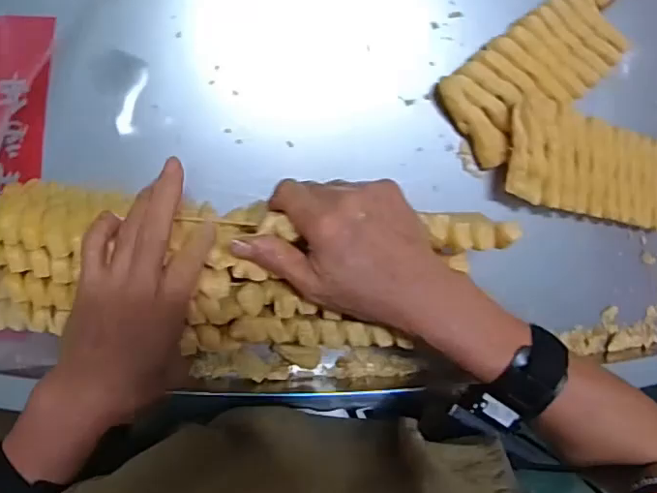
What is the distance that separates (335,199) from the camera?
12.80 inches

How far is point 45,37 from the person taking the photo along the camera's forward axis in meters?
0.382

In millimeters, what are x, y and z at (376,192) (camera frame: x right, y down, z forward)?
(27, -30, 336)

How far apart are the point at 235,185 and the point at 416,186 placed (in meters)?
0.133

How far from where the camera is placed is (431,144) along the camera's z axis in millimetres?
440

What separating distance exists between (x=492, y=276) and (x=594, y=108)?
1.303 ft

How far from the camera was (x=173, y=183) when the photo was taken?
321 mm

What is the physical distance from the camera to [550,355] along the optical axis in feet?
1.065

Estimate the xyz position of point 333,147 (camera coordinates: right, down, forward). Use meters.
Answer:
(0.004, -0.071, 0.427)

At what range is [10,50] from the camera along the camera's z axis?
38.6 centimetres

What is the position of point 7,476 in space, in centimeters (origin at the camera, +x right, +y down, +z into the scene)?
(-18.0, 14.2, 29.0)

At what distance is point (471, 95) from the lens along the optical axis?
419 millimetres

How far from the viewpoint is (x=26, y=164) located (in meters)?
0.398

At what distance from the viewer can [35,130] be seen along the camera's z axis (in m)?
0.394
